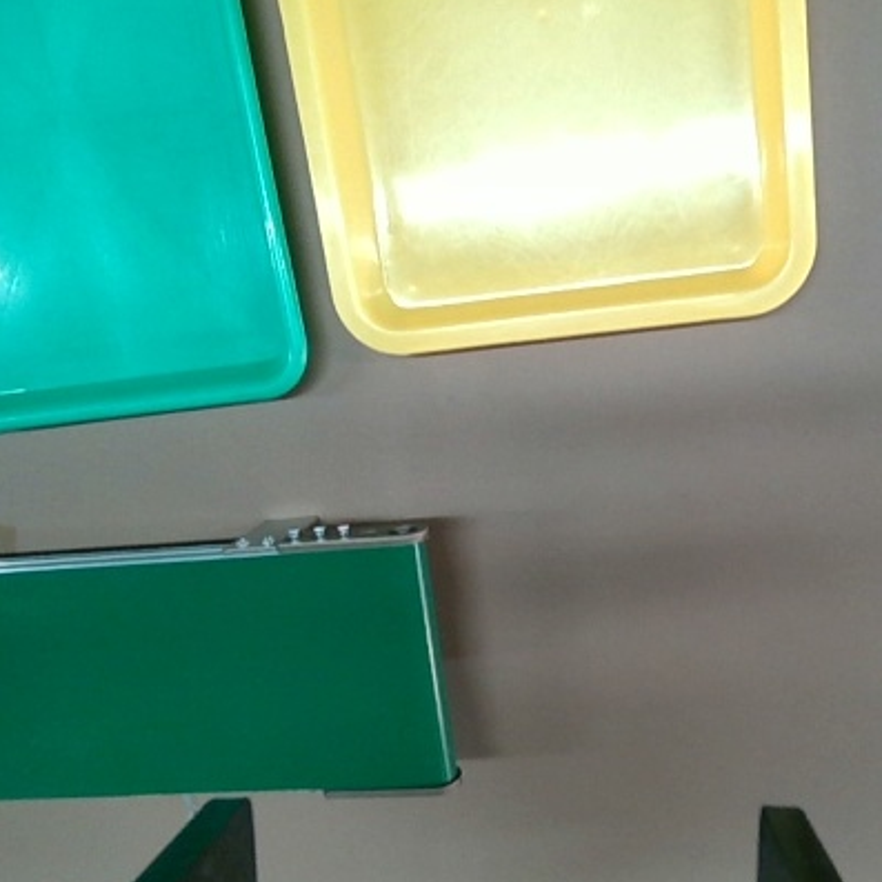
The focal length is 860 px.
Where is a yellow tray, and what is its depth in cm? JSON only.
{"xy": [554, 154], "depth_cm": 47.4}
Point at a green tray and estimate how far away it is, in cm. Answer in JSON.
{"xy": [69, 225], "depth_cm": 50.6}
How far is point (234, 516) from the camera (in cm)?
54.8
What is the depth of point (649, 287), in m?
0.482
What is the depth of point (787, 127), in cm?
43.8
